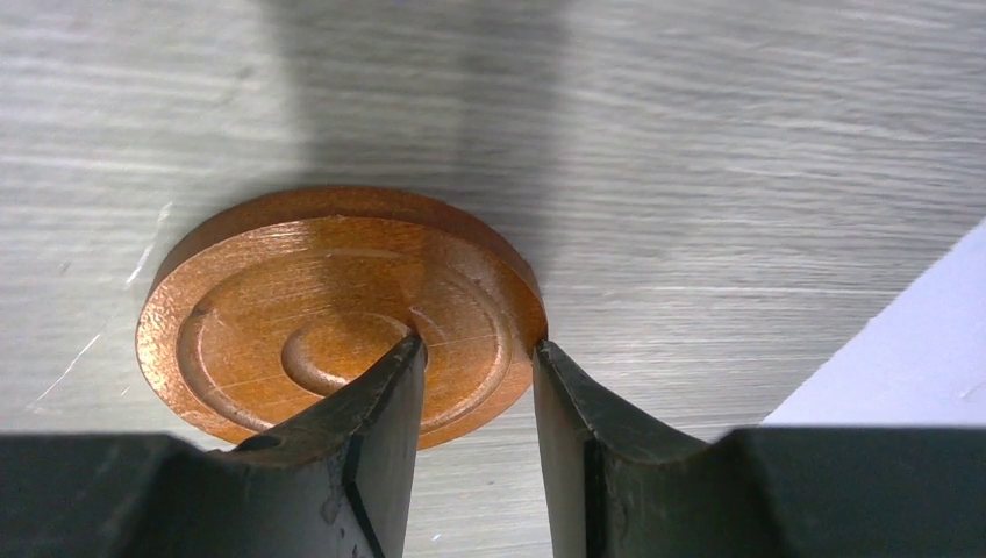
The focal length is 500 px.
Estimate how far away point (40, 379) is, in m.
0.141
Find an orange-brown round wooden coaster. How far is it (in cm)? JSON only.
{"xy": [323, 270], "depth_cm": 12.0}
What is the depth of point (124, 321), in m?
0.130
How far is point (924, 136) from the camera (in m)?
0.128
